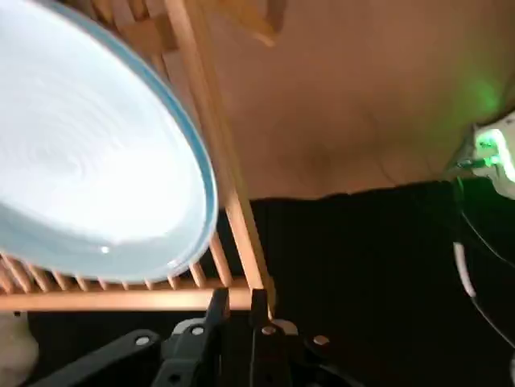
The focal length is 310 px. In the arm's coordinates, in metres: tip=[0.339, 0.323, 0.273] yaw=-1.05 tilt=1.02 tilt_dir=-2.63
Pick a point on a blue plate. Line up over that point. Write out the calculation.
Blue plate: at (108, 187)
Where the gripper would land: (251, 26)
Offset right in the picture ≈ -0.090 m
Offset up in the picture ≈ -0.015 m
Picture right, in the arm's axes = (cos(yaw), sin(yaw)) = (cos(-1.05), sin(-1.05)) = (0.498, -0.867)
Picture up, in the arm's axes = (-sin(yaw), cos(yaw)) = (0.867, 0.498)
Move = offset right × picture right + offset up × picture up = -0.090 × (0.498, -0.867) + (-0.015) × (0.867, 0.498) = (-0.058, 0.071) m
New position = tip + move = (0.339, 0.323) + (-0.058, 0.071) = (0.281, 0.394) m
Distance to move = √((-0.058)² + 0.071²) = 0.092 m
Already lined up (within 0.02 m)? 0.092 ≥ 0.02, so no
